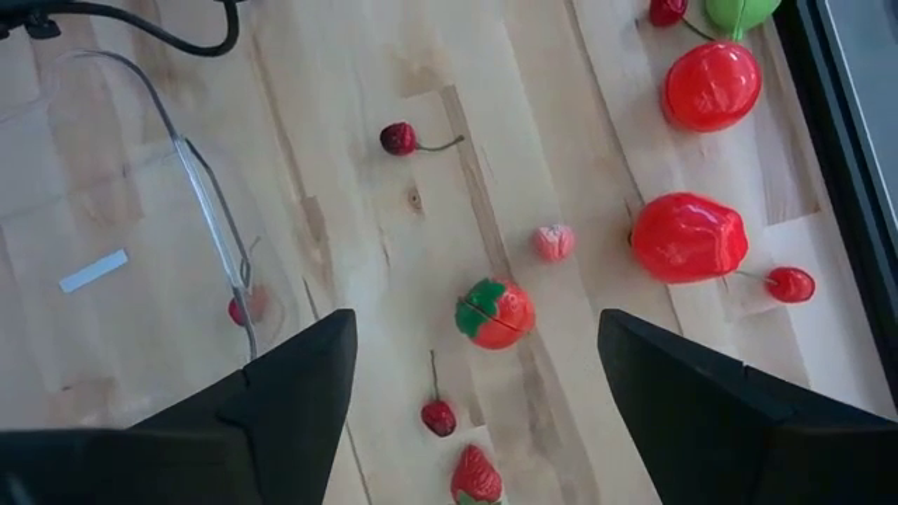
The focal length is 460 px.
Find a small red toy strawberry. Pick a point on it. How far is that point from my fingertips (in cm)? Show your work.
Where the fingertips would meet: at (490, 328), depth ≈ 10.9 cm
Small red toy strawberry: at (474, 477), depth ≈ 27.5 cm
Forward = object depth - fingertip depth = 27.5 - 10.9 = 16.6 cm
Right of the fingertips ≈ 0.7 cm
Down from the fingertips ≈ 11.9 cm
Distance = sqrt(forward^2 + right^2 + down^2) = sqrt(16.6^2 + 0.7^2 + 11.9^2) = 20.4 cm
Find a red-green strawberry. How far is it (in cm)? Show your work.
Location: (494, 313)
Edges: (471, 338), (520, 289)
Size in the image = sqrt((520 - 471)^2 + (338 - 289)^2) = 69 px
True size ≈ 4.1 cm
Depth = focal length * true size / size in the image = 460 * 4.1 / 69 = 27.3 cm
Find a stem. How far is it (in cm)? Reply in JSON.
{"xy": [459, 139], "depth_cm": 30.7}
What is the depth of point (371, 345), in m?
0.299
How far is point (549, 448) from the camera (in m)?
0.300
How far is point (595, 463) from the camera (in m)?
0.301
